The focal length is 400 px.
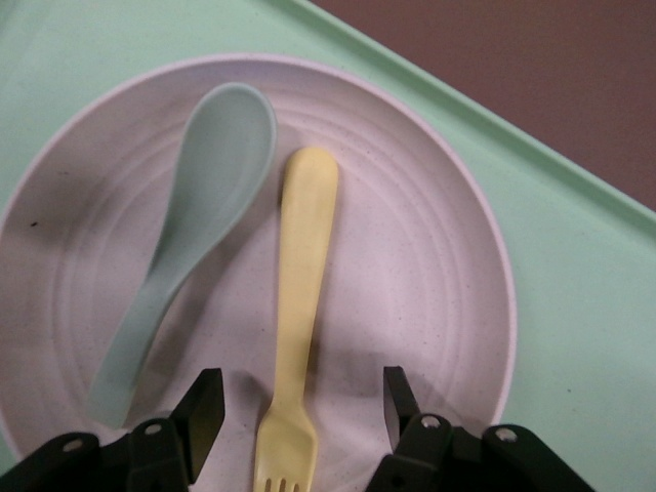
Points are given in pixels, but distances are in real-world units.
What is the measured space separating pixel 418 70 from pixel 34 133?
6.71 inches

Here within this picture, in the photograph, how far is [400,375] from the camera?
0.153 meters

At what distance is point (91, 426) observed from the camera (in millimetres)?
165

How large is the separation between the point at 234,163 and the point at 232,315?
0.063 metres

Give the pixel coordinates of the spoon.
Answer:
(190, 236)

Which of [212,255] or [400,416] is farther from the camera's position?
[212,255]

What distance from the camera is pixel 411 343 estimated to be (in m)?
0.166

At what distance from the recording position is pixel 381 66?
0.168 meters

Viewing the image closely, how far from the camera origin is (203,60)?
0.144 metres

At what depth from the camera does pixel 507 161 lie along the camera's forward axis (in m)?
0.169

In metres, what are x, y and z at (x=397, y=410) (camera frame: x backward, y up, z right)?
(-0.128, -0.053, 0.022)

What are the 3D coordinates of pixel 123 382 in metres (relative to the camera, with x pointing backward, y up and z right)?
(-0.154, -0.053, -0.081)

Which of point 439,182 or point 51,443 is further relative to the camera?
point 439,182

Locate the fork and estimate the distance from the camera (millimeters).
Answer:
(299, 309), 159 millimeters

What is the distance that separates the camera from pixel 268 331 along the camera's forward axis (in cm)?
16.7

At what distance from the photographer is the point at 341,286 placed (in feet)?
0.547

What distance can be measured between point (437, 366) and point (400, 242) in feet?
0.177

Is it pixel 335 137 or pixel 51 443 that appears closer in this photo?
pixel 51 443

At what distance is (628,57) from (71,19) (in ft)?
0.802
